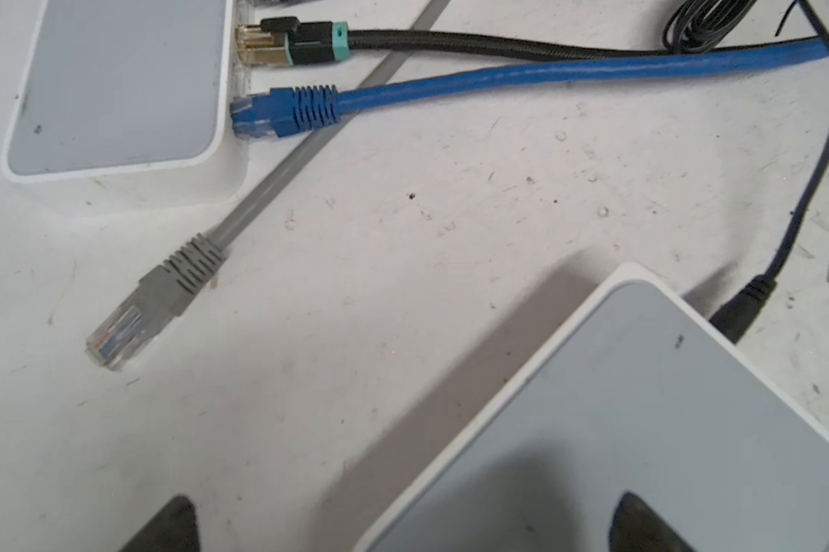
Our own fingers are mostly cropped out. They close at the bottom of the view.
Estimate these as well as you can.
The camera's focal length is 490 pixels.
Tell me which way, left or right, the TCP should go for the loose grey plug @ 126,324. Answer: left
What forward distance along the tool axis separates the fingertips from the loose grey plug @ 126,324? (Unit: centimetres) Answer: 5.8 centimetres
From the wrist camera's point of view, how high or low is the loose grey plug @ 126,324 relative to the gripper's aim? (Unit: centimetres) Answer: up by 0.1 centimetres
